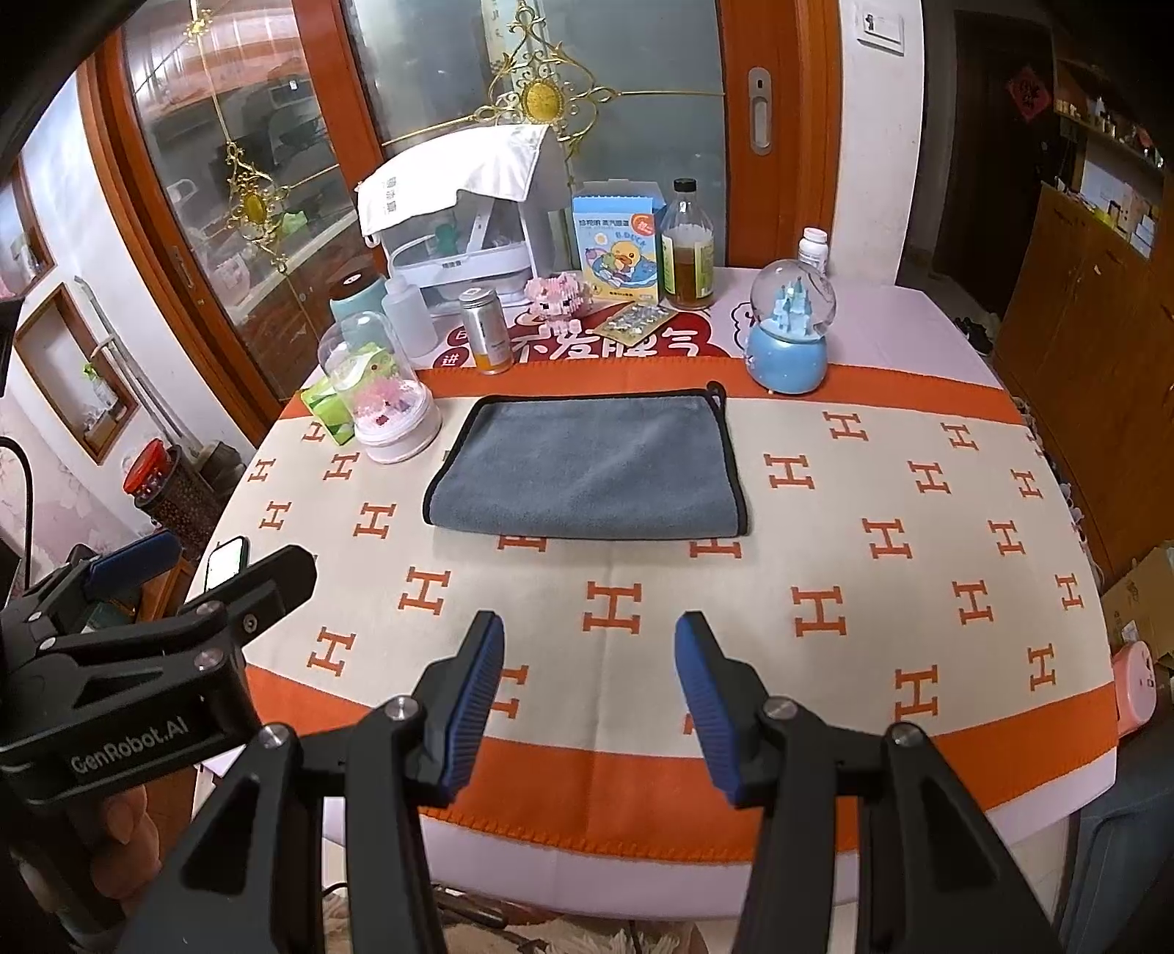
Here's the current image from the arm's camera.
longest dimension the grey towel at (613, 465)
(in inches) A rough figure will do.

12 in

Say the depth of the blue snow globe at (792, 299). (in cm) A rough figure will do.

42 cm

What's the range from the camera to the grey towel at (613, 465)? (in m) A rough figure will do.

0.43 m

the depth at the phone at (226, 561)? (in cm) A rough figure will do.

43 cm

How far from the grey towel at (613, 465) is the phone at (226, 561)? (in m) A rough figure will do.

0.50 m

